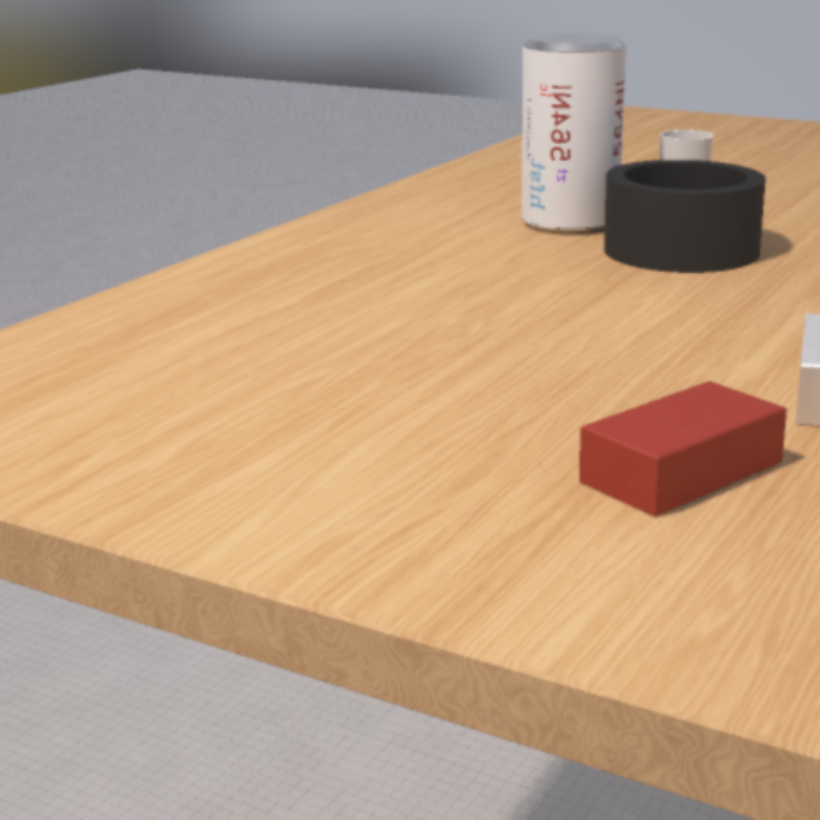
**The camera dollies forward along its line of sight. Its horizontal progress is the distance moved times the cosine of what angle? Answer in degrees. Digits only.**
22

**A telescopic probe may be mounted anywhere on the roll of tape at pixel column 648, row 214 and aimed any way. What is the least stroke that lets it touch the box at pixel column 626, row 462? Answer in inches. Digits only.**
9.6

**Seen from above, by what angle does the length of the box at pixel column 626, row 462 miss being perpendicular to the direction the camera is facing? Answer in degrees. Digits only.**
38

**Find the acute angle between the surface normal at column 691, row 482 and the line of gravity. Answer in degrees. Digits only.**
90

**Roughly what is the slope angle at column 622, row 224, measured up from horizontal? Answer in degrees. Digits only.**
90

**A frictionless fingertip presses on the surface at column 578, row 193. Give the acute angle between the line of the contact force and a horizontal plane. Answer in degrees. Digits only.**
0

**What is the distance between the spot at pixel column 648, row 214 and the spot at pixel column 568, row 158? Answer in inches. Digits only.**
3.6

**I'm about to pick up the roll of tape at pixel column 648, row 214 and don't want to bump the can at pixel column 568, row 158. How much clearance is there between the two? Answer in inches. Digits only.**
0.5

